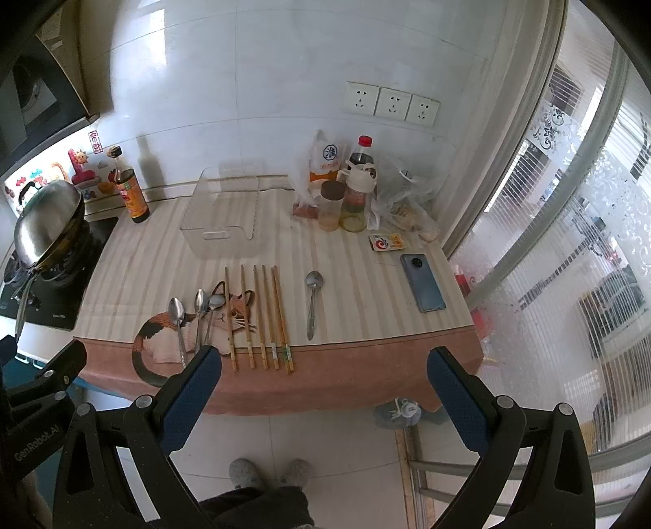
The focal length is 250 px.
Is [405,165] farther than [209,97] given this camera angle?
Yes

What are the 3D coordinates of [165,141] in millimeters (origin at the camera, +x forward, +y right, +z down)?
(491, -426, -369)

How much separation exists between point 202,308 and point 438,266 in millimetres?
557

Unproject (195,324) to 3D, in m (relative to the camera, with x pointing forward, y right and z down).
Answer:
(0.439, -0.253, 0.088)

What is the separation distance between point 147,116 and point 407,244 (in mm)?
769

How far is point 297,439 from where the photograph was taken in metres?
0.968

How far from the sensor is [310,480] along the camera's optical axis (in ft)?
2.812

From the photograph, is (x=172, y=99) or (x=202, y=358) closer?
(x=202, y=358)

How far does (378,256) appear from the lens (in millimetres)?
591

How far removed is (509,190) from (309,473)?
124.8 centimetres

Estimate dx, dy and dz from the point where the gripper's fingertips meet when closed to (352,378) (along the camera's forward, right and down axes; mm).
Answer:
(291, 47, 139)

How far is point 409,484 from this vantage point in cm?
86.8

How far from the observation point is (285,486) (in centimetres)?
75.2

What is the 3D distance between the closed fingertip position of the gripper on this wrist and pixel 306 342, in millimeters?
332

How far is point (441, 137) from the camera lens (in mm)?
572

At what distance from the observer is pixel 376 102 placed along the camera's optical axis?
492 millimetres

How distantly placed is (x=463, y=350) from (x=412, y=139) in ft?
1.831

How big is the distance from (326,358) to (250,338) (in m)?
0.145

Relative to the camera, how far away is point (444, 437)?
30.94 inches

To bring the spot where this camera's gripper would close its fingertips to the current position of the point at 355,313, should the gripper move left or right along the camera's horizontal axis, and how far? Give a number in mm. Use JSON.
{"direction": "right", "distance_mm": 61}

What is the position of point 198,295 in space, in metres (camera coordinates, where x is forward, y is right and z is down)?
(0.458, -0.255, 0.032)

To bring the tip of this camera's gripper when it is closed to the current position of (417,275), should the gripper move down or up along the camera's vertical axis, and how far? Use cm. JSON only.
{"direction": "up", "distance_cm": 4.5}

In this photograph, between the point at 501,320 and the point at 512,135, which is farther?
the point at 501,320

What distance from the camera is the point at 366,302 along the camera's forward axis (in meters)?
0.514

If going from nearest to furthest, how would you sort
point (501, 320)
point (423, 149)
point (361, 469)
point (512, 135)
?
1. point (512, 135)
2. point (501, 320)
3. point (423, 149)
4. point (361, 469)

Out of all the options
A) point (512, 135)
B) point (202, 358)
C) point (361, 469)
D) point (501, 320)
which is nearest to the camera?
point (202, 358)

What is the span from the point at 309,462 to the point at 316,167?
115.4 cm
